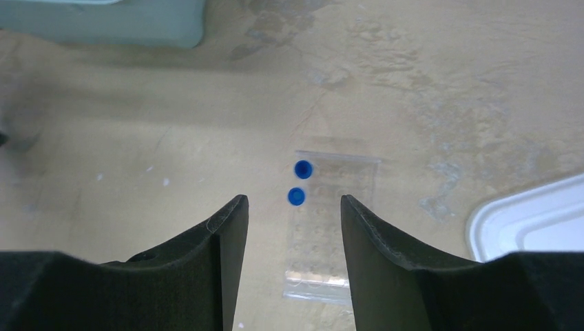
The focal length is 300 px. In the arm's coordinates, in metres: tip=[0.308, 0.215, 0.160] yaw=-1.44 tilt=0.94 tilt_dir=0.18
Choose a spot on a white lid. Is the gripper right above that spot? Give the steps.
White lid: at (532, 221)
Going straight down, the gripper lands at: (305, 192)
Gap right in the picture ~ 0.209 m
Gap up in the picture ~ -0.027 m
Picture right, in the arm's axes = (cos(yaw), sin(yaw)) = (cos(-1.44), sin(-1.44)) = (0.130, -0.991)
Picture up, in the arm's axes = (-sin(yaw), cos(yaw)) = (0.991, 0.130)
Move = gap right * picture right + gap up * picture up = 0.209 * (0.130, -0.991) + (-0.027) * (0.991, 0.130) = (0.000, -0.211) m
Target = tip + move = (0.308, 0.215) + (0.000, -0.211) = (0.308, 0.004) m
Length of the move = sqrt(0.000**2 + (-0.211)**2) = 0.211 m
Lined up (within 0.02 m)? 0.211 >= 0.02, so no
